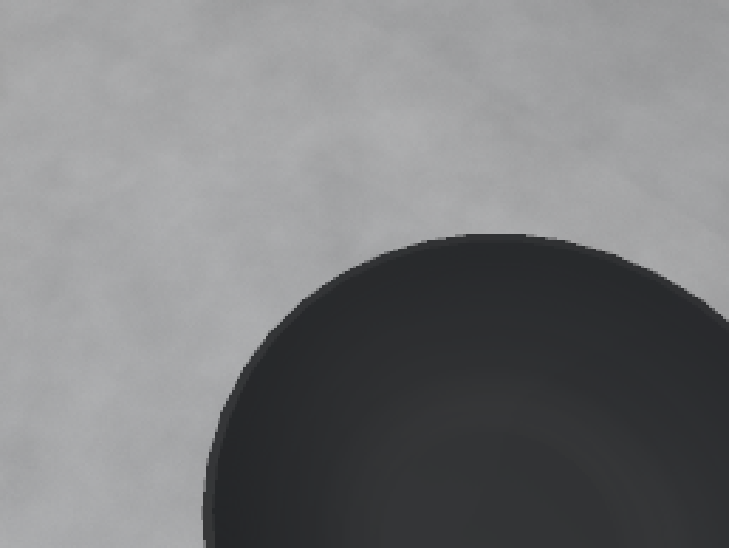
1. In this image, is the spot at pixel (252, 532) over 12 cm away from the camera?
Yes.
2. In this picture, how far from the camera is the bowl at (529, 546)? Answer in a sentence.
Looking through the camera, the bowl at (529, 546) is about 31.7 cm away.
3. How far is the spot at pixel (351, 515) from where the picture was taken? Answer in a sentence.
The spot at pixel (351, 515) appears at a camera distance of 32.1 cm.
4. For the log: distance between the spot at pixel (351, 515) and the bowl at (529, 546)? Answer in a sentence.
distance from the spot at pixel (351, 515) to the bowl at (529, 546) is roughly 5.8 cm
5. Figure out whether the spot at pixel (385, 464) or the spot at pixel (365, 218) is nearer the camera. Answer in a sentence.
From the camera's viewpoint, the closer of the spot at pixel (365, 218) and the spot at pixel (385, 464) is the spot at pixel (385, 464).
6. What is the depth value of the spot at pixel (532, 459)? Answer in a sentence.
From the viewpoint of this photo, the spot at pixel (532, 459) is 33.3 cm away.
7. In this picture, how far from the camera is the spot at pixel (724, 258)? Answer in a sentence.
The spot at pixel (724, 258) sits 38.0 cm from the camera.
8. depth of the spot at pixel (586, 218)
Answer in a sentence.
The camera sees the spot at pixel (586, 218) at a depth of 39.1 cm.
